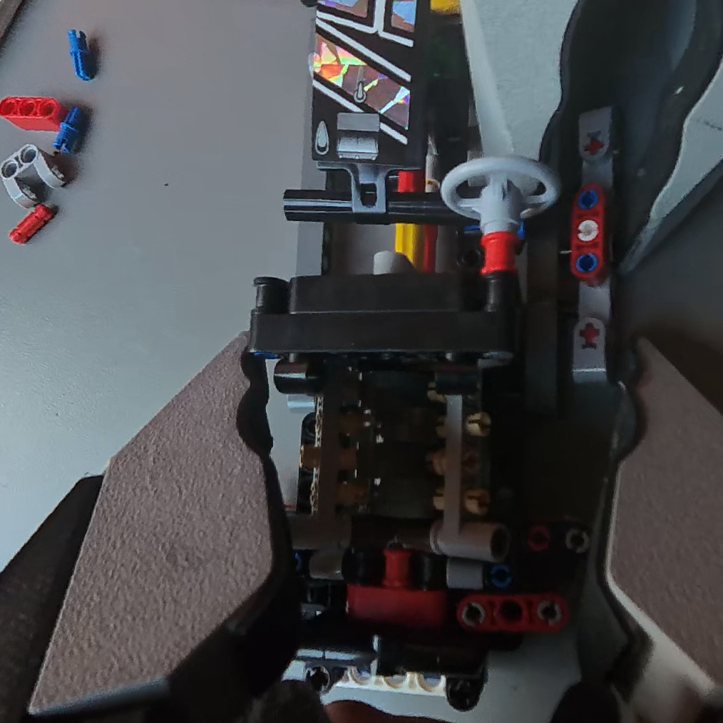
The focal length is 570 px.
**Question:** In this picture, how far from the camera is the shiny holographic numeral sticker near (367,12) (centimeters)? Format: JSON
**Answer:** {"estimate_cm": 12.4}

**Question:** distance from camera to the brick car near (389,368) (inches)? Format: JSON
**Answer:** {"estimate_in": 4.8}

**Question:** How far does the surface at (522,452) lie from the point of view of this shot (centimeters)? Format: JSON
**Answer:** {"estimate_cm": 13.5}

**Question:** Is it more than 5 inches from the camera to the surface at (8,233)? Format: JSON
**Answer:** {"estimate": true}

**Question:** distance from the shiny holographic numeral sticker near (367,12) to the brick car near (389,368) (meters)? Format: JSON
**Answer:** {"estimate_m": 0.074}

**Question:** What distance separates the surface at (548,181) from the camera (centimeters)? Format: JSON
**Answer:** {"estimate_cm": 11.0}

